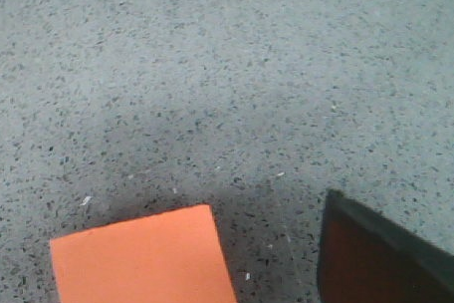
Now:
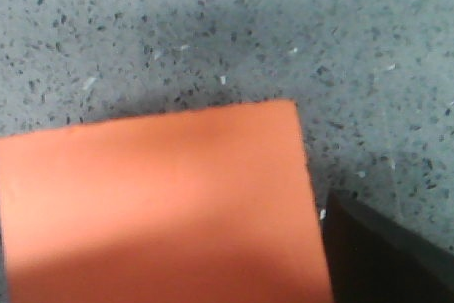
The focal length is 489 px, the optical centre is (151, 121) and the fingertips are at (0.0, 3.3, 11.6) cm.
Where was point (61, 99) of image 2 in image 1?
[69, 213]
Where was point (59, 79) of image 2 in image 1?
[66, 199]
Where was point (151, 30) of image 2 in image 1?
[125, 161]
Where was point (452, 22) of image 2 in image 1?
[314, 142]
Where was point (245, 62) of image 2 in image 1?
[188, 178]
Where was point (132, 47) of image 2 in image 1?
[114, 174]
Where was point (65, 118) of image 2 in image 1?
[72, 225]
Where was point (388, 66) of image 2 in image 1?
[278, 173]
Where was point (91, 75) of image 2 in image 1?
[88, 195]
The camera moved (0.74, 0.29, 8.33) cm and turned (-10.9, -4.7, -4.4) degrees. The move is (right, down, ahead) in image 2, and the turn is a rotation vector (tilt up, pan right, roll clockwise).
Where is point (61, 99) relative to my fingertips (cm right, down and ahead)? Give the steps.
In image 1: (69, 213)
Lens distortion: small
With the camera's turn undone = (69, 213) rotated by (10.9, 4.7, 4.4) degrees = (108, 114)
Parallax in x = 108 - 61 = 47 px
Pixels from centre = 108 - 151 = -43 px
Depth = (focal length · move right - pixels from centre · move ahead) / parallax = (489 · 0.74 - (-43) · 8.33) / 47 = (361.86 - (-358.19)) / 47 = 720.05 / 47 = 15.3 cm
Right of the camera = (x - centre x) · depth / focal length = (61 - 151) · 15.3 / 489 = -2.8 cm
Down from the camera = (y - centre y) · depth / focal length = (99 - 121) · 15.3 / 489 = -0.7 cm
From the fingertips = (right, down, depth) - fingertips = (-2.8, -0.7, 15.3) - (0.0, 3.3, 11.6) = (-2.8, -4.0, 3.7) cm
Between the fingers? no
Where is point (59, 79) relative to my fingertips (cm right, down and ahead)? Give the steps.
In image 1: (66, 199)
Lens distortion: small
With the camera's turn undone = (66, 199) rotated by (10.9, 4.7, 4.4) degrees = (106, 100)
Parallax in x = 106 - 59 = 47 px
Pixels from centre = 106 - 151 = -45 px
Depth = (focal length · move right - pixels from centre · move ahead) / parallax = (489 · 0.74 - (-45) · 8.33) / 47 = (361.86 - (-374.85)) / 47 = 736.71 / 47 = 15.7 cm
Right of the camera = (x - centre x) · depth / focal length = (59 - 151) · 15.7 / 489 = -3.0 cm
Down from the camera = (y - centre y) · depth / focal length = (79 - 121) · 15.7 / 489 = -1.3 cm
From the fingertips = (right, down, depth) - fingertips = (-3.0, -1.3, 15.7) - (0.0, 3.3, 11.6) = (-3.0, -4.6, 4.1) cm
Between the fingers? no
